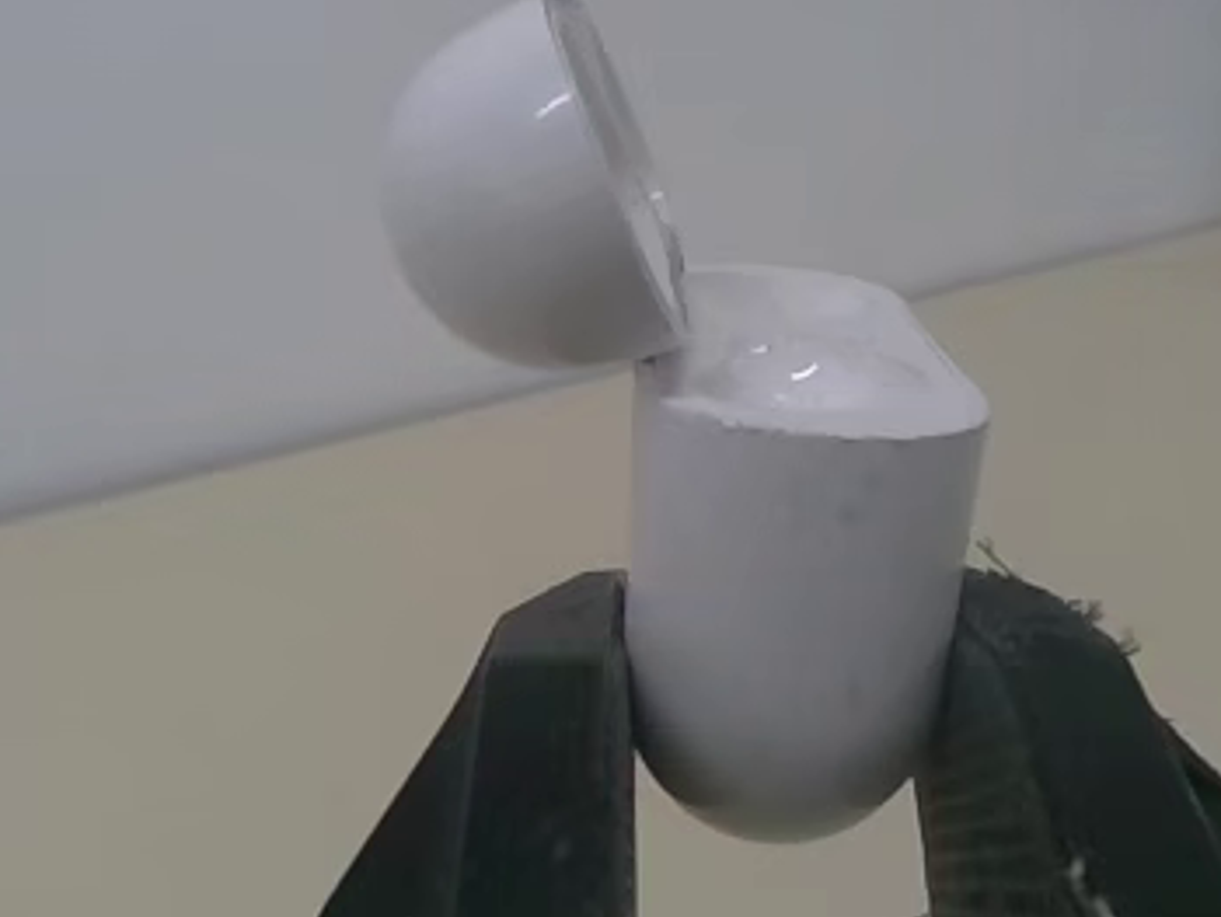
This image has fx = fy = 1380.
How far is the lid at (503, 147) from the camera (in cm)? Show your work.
Real span ≈ 2.0 cm
Edges: (464, 28), (576, 365)
Apparent span = √((576 - 464)² + (365 - 28)²) = 355 px
Depth = focal length · real span / apparent span = 1380 · 2.0 / 355 = 7.8 cm
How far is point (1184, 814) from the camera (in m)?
0.067
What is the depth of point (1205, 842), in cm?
6.6
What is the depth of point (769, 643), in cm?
7.8
